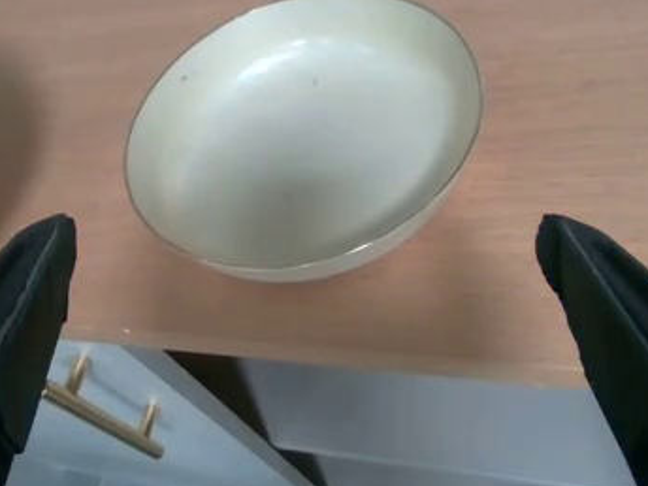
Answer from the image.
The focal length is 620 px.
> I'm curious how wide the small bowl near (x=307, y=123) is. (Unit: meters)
0.149 meters
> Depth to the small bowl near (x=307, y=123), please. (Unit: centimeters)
28.8 centimeters
